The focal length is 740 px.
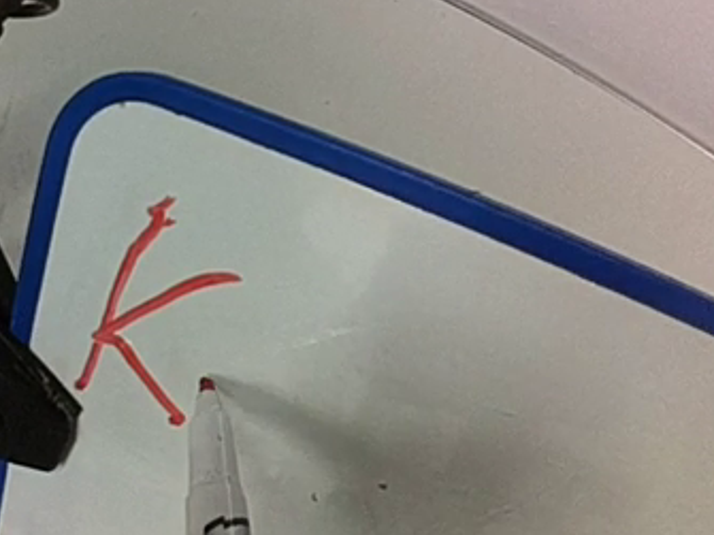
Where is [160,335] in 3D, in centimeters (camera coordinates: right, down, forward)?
(-3.9, 1.4, 14.5)

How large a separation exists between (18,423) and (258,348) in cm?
6.0

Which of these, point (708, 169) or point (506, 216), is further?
point (708, 169)

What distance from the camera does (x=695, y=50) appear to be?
0.514 metres

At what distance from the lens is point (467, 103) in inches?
19.36

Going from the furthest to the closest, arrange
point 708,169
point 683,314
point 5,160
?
point 708,169 > point 5,160 > point 683,314

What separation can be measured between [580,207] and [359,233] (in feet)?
1.133

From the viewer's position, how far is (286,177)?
13.1cm

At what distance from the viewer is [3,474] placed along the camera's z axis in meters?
0.165

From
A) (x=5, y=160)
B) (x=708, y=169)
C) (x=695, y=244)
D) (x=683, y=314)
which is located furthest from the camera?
(x=708, y=169)

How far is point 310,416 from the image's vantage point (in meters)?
0.143

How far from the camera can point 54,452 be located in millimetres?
154

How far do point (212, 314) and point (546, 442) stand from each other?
6.9 centimetres

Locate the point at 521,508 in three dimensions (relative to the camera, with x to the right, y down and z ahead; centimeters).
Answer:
(3.4, 4.8, 14.0)

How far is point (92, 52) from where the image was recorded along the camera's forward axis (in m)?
0.456

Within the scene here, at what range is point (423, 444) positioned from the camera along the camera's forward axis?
5.51 inches

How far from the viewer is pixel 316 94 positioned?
0.466m

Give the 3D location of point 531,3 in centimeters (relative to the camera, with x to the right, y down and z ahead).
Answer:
(15.3, -21.8, 58.2)

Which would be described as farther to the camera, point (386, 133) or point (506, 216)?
point (386, 133)

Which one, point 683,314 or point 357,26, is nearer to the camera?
point 683,314

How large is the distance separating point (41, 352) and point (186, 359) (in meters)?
0.036

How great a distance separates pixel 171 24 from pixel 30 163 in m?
0.167

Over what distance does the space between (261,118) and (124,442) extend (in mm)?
78
